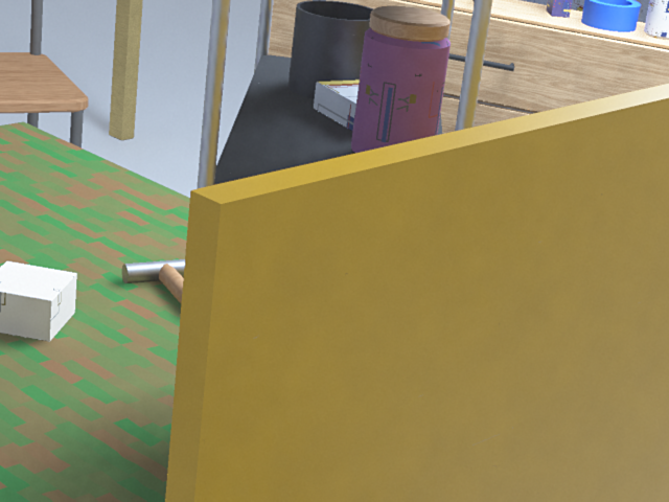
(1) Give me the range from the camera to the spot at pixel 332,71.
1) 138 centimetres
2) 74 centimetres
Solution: 1
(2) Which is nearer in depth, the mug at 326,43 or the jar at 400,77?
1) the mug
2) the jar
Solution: 2
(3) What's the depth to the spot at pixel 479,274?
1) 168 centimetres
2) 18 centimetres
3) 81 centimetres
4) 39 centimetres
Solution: 3
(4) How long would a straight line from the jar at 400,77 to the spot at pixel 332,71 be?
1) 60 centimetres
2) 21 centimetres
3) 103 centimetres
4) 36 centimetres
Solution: 2
